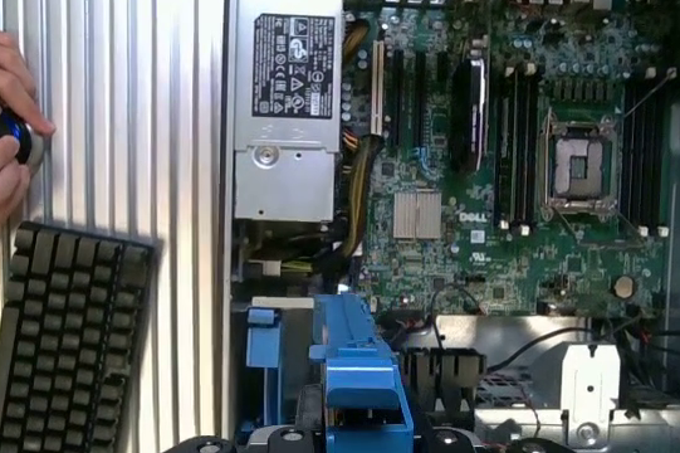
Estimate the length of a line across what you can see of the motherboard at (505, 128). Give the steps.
Real span ≈ 29.0 cm
Endpoints: (505, 6), (505, 313)
Span in the image = 313 − 6 = 307 px
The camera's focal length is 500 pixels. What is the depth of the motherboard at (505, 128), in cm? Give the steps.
Distance from the camera = focal length × real span / span in the image = 500 × 29.0 / 307 = 47.2 cm
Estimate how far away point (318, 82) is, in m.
0.31
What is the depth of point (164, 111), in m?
0.48
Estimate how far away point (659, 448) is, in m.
0.40
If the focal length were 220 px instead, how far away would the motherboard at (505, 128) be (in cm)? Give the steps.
Distance from the camera = focal length × real span / span in the image = 220 × 29.0 / 307 = 20.8 cm
